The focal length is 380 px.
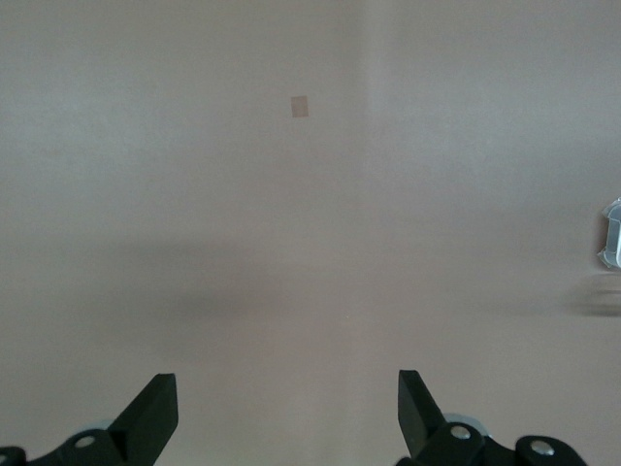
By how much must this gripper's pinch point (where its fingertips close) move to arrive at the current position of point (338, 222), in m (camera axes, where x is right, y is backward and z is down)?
(0.048, -0.411, -0.084)

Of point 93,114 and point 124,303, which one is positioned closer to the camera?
point 93,114

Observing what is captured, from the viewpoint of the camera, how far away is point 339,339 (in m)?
0.604

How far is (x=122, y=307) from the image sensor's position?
0.602 meters

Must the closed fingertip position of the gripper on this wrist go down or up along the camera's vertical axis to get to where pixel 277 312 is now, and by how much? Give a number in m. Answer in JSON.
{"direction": "down", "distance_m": 0.057}

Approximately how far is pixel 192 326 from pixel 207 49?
0.423 meters

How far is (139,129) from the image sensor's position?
21.98 inches

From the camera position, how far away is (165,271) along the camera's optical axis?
0.592 metres

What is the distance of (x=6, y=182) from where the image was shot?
0.574 m

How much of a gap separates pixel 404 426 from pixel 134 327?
57.4 centimetres

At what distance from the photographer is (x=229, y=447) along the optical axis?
25.15 inches

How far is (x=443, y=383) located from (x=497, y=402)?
0.096 meters

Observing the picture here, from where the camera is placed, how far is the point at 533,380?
610 millimetres

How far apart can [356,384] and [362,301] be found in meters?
0.143

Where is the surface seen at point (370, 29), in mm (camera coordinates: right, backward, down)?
(80, -530, -295)

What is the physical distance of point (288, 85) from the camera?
545 millimetres

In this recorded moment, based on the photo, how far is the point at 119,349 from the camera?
614mm

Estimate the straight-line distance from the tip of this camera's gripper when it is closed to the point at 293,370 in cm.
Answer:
47.7

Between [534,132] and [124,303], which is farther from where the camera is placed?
[124,303]

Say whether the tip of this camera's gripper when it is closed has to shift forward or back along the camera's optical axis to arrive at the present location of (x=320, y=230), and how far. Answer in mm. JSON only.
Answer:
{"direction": "forward", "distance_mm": 413}

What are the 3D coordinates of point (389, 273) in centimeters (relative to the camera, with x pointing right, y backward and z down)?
(11.8, -58.6, 5.6)

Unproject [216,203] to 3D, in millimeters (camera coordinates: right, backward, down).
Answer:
(-147, -574, -52)

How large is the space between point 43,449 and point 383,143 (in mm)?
765

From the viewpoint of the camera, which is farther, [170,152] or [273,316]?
[273,316]

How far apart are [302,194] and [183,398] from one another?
393mm
